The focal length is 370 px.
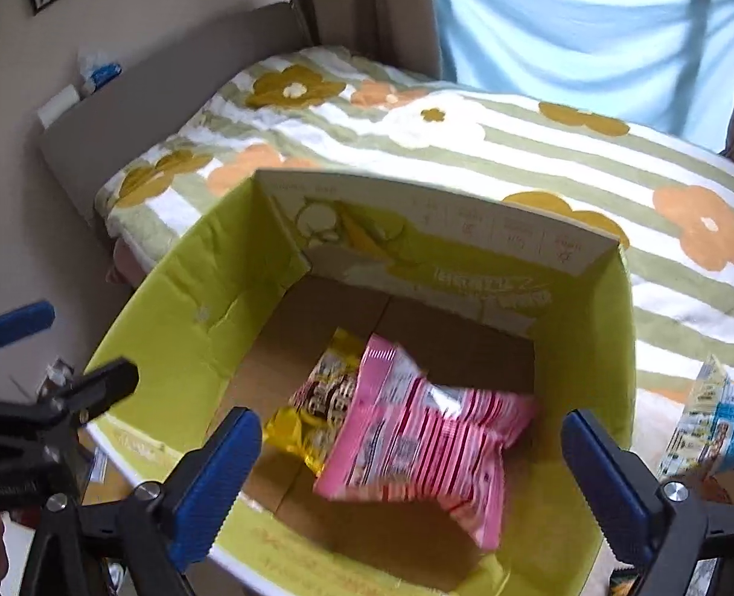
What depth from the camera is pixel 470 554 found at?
7.82 inches

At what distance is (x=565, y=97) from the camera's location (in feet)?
3.452

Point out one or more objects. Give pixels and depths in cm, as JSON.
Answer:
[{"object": "pink striped snack bag", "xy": [426, 434], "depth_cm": 20.9}, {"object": "yellow snack bag", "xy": [311, 410], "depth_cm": 25.2}]

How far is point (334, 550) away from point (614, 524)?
0.217 meters

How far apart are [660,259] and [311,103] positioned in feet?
3.274

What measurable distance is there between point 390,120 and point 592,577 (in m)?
1.023

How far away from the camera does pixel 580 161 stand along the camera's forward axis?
709mm

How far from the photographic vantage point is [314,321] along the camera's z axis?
0.350m

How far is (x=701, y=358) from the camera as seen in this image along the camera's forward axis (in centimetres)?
39.7

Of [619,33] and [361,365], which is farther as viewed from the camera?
[619,33]

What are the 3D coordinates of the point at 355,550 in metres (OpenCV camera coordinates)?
(-0.013, 0.176, 0.217)

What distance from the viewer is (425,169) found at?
0.775m

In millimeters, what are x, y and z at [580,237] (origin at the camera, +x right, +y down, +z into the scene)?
(133, -39, 202)

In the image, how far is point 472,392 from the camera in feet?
0.742

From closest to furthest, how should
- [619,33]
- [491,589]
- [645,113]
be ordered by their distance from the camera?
[491,589] < [619,33] < [645,113]

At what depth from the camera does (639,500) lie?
57mm

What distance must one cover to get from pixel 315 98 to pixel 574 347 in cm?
107.5

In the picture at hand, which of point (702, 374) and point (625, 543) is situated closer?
point (625, 543)
